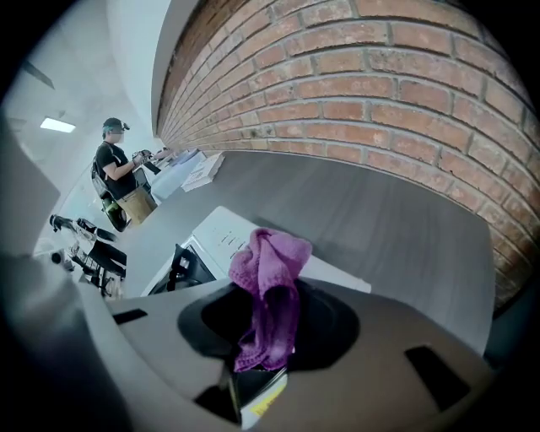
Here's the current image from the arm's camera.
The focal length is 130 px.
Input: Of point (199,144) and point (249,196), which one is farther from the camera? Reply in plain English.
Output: Comparing how far point (249,196) and point (199,144) are from the camera, the farther is point (199,144).
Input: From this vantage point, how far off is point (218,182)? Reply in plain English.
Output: From where the picture was taken, point (218,182) is about 19.2 inches away.
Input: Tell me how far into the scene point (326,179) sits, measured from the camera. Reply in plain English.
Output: In camera coordinates, point (326,179) has a depth of 12.3 inches.
